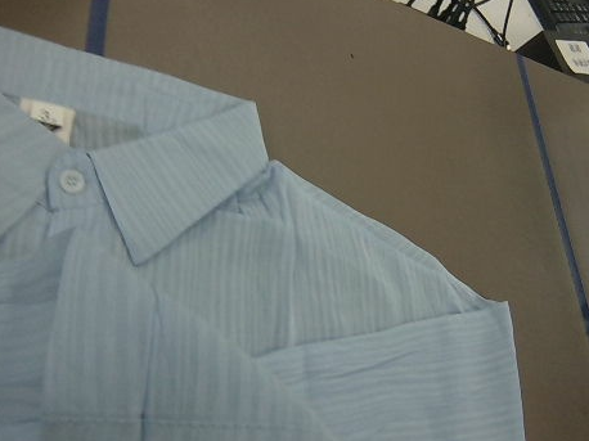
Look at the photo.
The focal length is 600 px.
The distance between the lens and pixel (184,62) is 37.0 cm.
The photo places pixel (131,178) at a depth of 32.2 cm.
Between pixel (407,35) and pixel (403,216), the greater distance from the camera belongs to pixel (407,35).
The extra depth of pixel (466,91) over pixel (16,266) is 24.9 cm.
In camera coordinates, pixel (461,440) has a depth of 36.4 cm.
